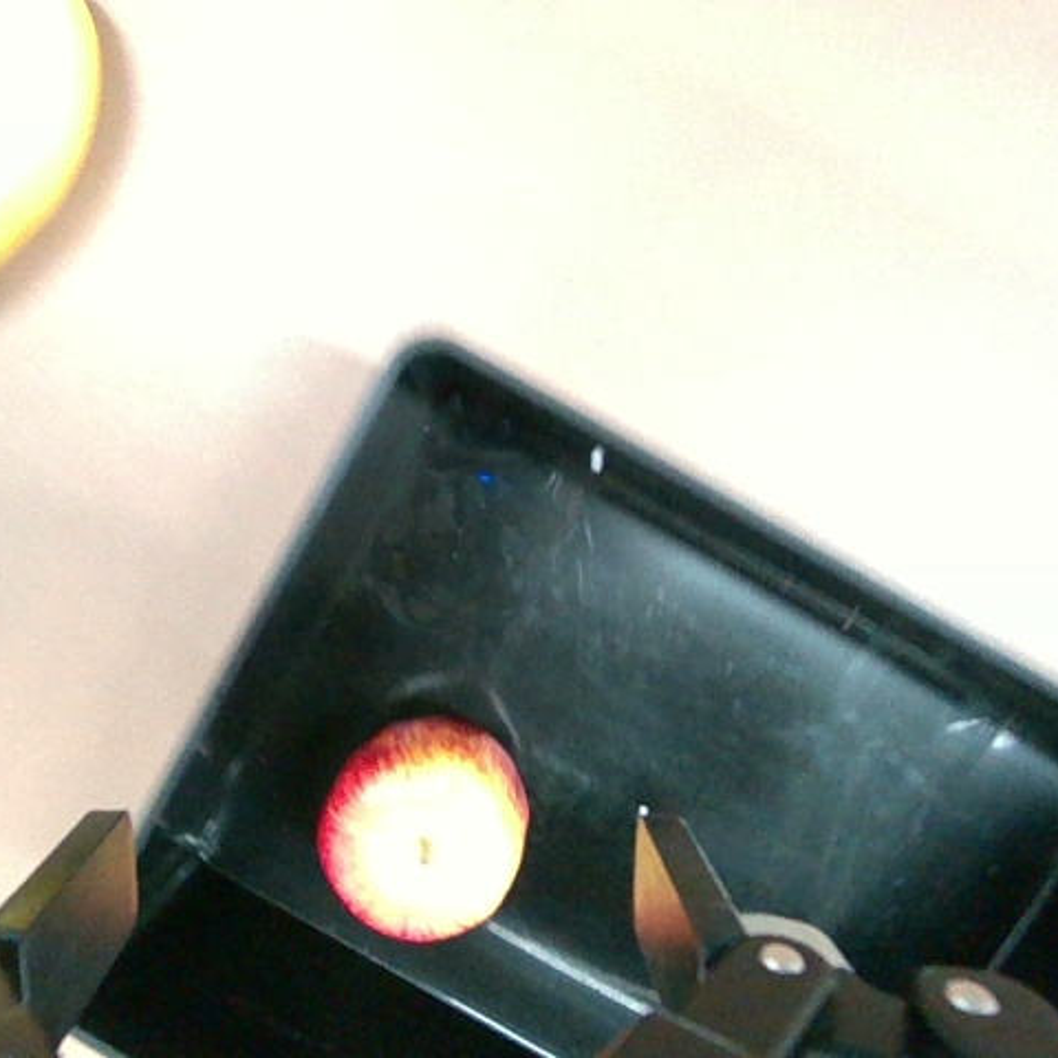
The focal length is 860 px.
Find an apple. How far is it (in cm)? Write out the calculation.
Pixel: (424, 821)
Edges: (379, 932), (470, 726)
Span in pixels = √((470 - 379)² + (932 - 726)²) = 225 px
True span ≈ 7.6 cm
Depth = focal length · true span / span in pixels = 860 · 7.6 / 225 = 29.0 cm
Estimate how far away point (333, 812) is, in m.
0.285
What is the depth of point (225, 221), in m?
0.332
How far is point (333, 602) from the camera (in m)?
0.338
